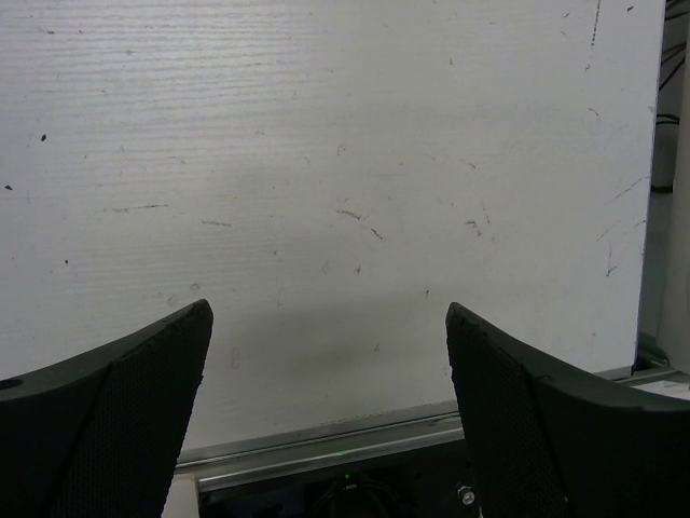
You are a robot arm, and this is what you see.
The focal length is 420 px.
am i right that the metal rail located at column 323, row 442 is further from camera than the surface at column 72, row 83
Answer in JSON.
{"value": true}
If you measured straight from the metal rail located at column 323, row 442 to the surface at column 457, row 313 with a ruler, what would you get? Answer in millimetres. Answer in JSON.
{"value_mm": 199}
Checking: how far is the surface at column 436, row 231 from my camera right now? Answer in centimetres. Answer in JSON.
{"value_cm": 27.8}
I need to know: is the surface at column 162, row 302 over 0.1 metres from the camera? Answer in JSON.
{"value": true}
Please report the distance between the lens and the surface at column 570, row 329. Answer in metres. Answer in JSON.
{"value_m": 0.319}
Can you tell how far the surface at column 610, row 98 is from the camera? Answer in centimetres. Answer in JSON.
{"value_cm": 28.9}
